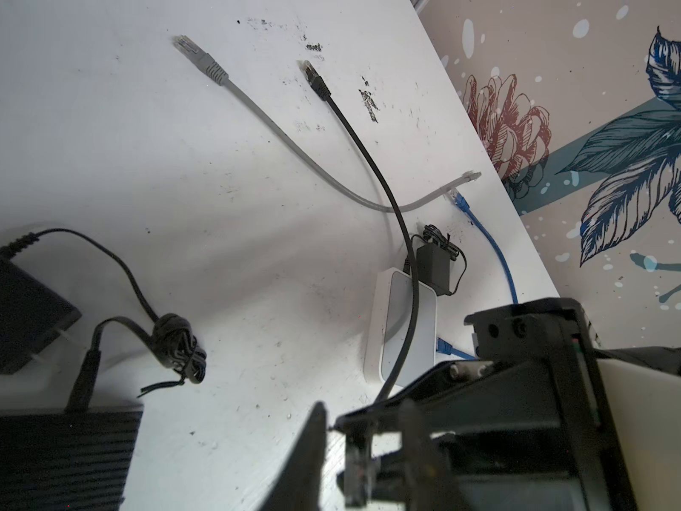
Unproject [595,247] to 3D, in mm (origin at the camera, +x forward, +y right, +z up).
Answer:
(534, 511, 15)

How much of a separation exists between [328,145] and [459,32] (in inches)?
19.36

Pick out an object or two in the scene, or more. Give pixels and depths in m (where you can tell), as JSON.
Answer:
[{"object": "blue cable", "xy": [505, 262]}, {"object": "black cable", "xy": [353, 133]}, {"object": "loose grey cable", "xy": [264, 115]}, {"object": "white switch box", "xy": [397, 327], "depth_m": 0.267}, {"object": "plug", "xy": [358, 469], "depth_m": 0.092}, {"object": "black ribbed box", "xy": [43, 460], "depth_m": 0.135}]

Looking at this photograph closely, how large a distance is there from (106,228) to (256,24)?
0.255 metres

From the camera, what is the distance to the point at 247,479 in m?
0.193

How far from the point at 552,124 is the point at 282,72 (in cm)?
51.4

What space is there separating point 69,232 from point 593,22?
0.714 m

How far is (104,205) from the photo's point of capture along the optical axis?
0.196 meters

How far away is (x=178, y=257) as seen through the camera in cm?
20.9

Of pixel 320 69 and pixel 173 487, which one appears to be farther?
pixel 320 69

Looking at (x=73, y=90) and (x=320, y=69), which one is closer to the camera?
(x=73, y=90)

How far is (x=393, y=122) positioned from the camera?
0.402 meters

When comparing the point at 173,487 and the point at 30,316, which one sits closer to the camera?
the point at 30,316

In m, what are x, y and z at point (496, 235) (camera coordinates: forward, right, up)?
(0.472, 0.270, 0.033)

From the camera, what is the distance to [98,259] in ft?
0.611

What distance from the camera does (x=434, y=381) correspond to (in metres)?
0.139

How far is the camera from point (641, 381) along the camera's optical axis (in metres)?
0.089

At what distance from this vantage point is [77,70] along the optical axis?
21.0cm
